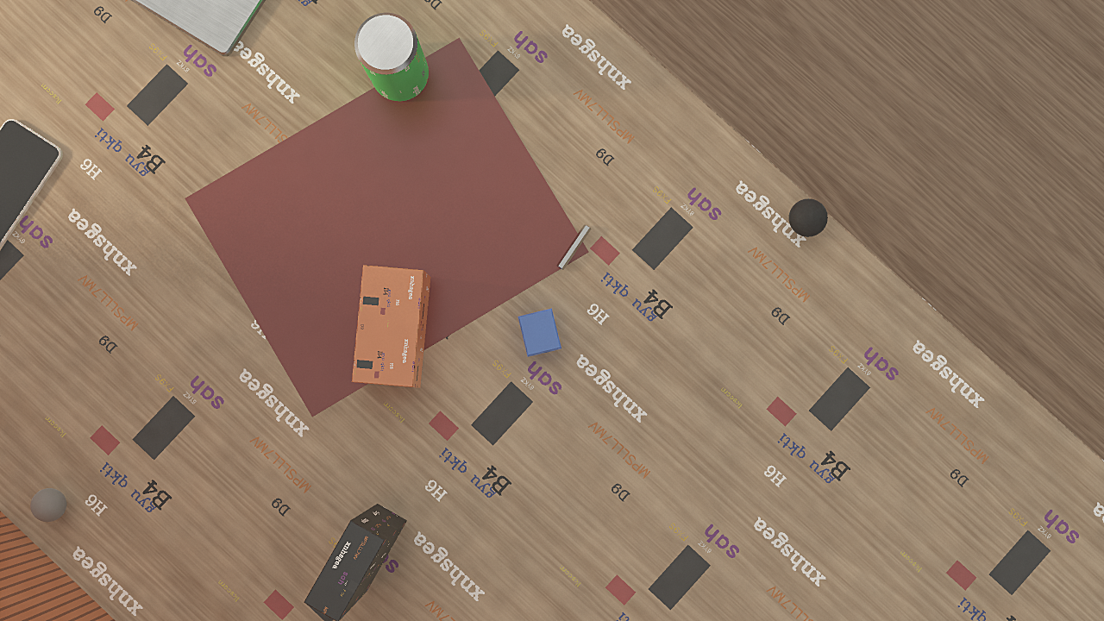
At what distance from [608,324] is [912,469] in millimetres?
377

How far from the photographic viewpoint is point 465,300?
4.412 ft

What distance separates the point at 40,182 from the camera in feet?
4.418

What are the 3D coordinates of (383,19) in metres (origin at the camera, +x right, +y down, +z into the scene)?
(-0.176, -0.304, 1.243)

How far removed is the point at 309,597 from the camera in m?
1.144

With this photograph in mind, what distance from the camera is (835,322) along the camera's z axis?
1.345 meters

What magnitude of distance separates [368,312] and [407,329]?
1.79 inches

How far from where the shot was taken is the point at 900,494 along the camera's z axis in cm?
133.1

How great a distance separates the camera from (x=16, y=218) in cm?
134.4

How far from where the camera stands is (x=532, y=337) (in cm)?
131.8

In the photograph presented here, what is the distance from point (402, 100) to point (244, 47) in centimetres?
19.3

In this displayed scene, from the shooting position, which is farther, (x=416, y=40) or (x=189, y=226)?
(x=189, y=226)

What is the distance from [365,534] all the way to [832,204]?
1199mm

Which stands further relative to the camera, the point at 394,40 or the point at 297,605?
the point at 297,605

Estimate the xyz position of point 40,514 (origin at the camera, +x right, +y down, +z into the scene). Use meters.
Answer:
(-0.555, 0.221, 1.294)

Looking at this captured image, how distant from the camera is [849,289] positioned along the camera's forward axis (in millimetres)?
1347

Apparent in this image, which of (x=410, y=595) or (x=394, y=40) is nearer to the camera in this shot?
(x=394, y=40)
